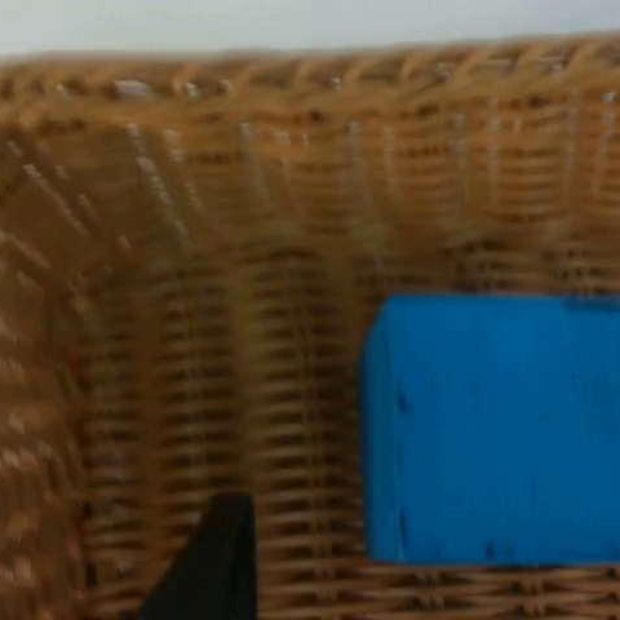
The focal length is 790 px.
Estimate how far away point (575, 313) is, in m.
0.151
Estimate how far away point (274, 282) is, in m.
0.212
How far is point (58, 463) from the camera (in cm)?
19.7
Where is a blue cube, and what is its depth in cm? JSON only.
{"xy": [505, 430], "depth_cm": 14.5}
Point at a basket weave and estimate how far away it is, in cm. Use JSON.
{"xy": [181, 324], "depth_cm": 21.0}
